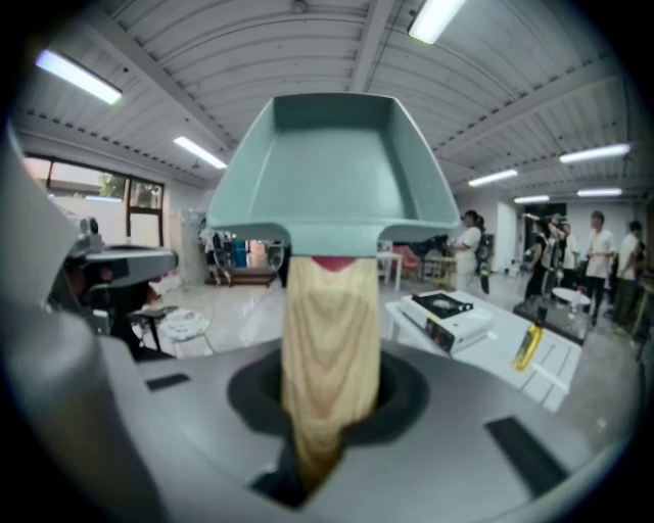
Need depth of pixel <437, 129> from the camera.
about 5.7 ft
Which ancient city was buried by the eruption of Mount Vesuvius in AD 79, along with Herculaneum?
Pompeii was buried by that eruption.
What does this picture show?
A gripper holds a pale green scoop or dustpan in a large bright room with tables and several people in the background.
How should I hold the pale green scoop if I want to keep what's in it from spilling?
Hold it firmly by its handle and keep the open edge level or tipped slightly up.
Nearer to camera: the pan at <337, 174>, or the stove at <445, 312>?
the pan
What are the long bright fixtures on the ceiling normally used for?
Lighting the room
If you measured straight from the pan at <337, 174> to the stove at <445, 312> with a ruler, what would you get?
about 2.1 ft
